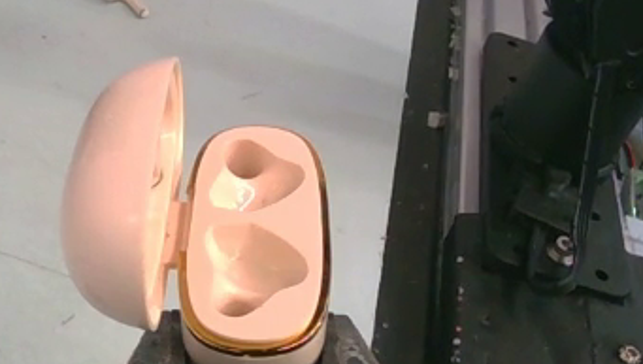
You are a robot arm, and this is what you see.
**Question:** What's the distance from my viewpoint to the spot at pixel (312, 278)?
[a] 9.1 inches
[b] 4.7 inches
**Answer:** [b] 4.7 inches

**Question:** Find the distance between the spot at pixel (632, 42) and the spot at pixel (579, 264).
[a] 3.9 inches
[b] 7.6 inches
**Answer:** [a] 3.9 inches

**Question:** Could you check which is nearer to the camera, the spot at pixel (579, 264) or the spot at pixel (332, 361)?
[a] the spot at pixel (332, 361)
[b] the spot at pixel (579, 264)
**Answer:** [a] the spot at pixel (332, 361)

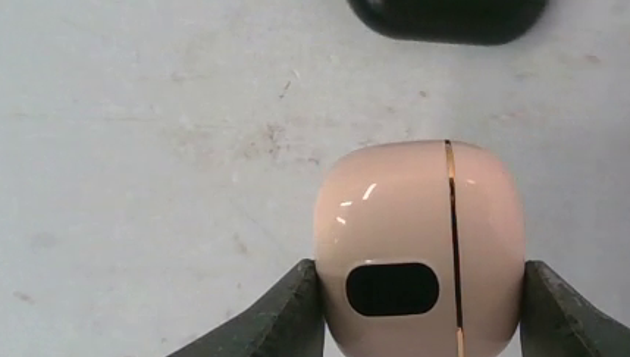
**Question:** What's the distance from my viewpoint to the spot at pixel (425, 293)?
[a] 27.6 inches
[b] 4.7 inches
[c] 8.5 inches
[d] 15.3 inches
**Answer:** [b] 4.7 inches

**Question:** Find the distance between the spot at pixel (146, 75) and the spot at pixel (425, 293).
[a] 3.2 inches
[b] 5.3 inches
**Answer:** [b] 5.3 inches

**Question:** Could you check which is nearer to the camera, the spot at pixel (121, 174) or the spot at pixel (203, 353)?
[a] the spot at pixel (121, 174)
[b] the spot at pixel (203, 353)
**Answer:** [b] the spot at pixel (203, 353)

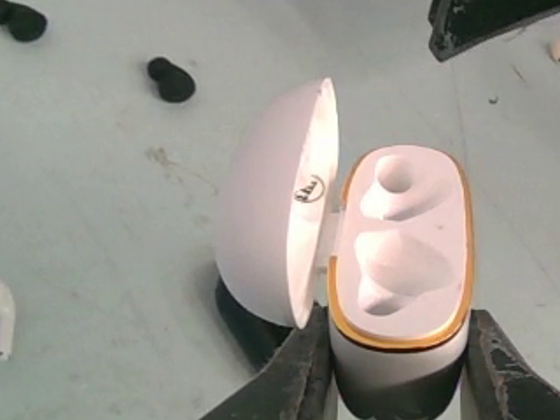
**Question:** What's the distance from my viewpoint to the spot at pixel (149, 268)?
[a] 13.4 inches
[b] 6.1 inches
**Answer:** [a] 13.4 inches

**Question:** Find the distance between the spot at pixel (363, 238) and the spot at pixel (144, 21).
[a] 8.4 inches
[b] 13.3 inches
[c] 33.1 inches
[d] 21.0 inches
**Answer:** [b] 13.3 inches

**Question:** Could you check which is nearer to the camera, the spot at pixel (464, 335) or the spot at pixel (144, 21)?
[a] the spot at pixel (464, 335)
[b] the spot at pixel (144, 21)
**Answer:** [a] the spot at pixel (464, 335)

